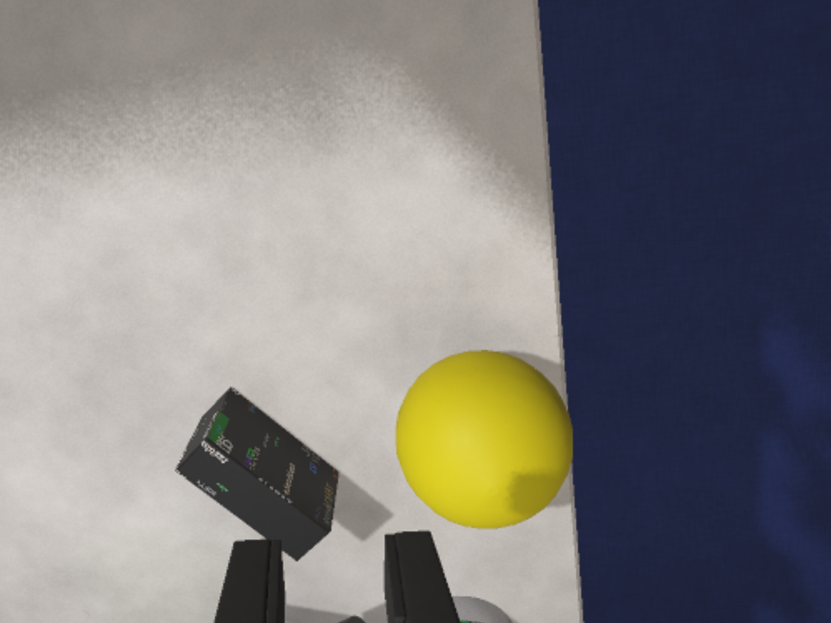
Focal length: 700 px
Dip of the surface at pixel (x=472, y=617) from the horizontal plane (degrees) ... 89
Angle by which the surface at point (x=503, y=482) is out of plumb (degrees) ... 81
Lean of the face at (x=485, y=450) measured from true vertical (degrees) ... 66
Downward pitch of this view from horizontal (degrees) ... 68
